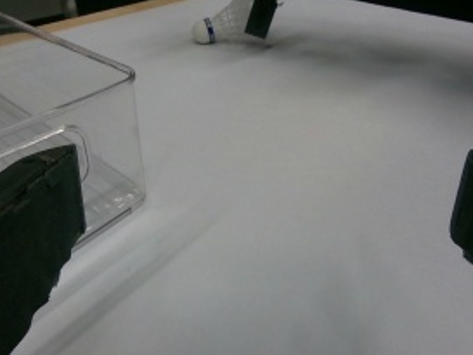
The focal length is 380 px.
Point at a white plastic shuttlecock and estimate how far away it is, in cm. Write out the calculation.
Pixel: (220, 28)
Edge pixels: (220, 10), (239, 37)
Span in the image = √((239 − 220)² + (37 − 10)²) = 33 px
Actual span ≈ 3.8 cm
Distance = focal length × actual span ÷ span in the image = 380 × 3.8 ÷ 33 = 43.8 cm
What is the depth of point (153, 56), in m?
0.397
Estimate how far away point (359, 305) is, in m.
0.168
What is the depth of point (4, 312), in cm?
6.3
